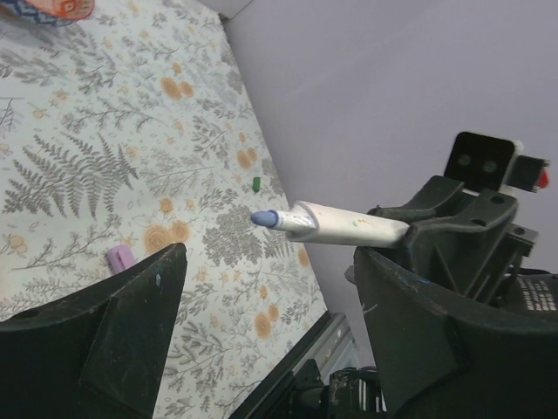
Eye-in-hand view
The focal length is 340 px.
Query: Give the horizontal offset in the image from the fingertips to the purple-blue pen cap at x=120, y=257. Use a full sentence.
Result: The left-right offset of the purple-blue pen cap at x=120, y=257 with respect to the end effector is 15.8 cm to the left.
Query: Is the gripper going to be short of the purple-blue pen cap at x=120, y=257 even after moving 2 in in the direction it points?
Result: yes
